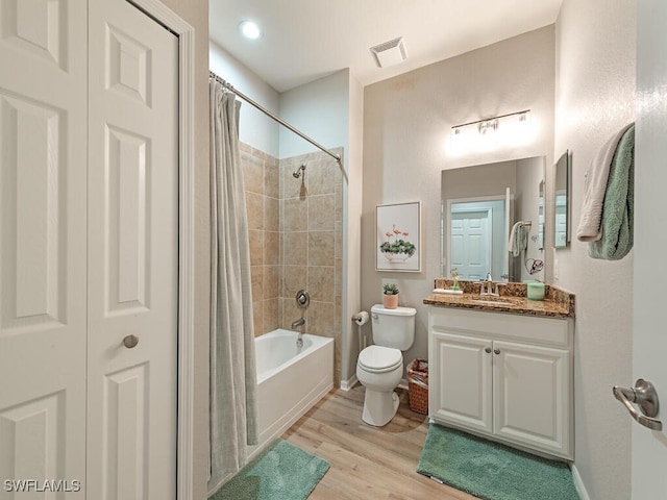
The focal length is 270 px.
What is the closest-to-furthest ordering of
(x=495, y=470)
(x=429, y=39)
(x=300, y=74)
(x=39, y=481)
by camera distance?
(x=39, y=481), (x=495, y=470), (x=429, y=39), (x=300, y=74)

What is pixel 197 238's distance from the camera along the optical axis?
1.12 metres

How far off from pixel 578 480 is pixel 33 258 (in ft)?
8.06

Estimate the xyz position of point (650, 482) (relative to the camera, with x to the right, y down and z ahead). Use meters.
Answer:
(0.59, 0.43, 0.51)

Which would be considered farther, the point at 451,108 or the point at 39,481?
the point at 451,108

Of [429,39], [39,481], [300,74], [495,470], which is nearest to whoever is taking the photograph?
[39,481]

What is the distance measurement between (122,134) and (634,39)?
1771 millimetres

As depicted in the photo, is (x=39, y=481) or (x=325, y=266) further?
(x=325, y=266)

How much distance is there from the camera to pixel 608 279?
1.12 metres

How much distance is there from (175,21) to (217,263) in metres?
0.96

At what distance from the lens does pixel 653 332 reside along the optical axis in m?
0.51

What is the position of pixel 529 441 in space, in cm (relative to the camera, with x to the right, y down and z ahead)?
(114, 111, 160)

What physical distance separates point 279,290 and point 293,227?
25.4 inches

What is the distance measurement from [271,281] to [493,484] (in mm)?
2114

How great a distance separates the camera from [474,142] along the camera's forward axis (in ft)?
7.26

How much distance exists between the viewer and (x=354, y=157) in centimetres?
253

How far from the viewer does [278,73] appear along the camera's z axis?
2.50 meters

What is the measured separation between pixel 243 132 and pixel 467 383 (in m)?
2.54

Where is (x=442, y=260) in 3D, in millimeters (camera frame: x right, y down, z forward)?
(922, 93, 2324)

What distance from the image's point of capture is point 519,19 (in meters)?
1.92

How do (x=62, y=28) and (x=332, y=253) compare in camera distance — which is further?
(x=332, y=253)

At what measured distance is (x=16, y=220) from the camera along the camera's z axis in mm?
701

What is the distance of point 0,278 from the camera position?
68cm
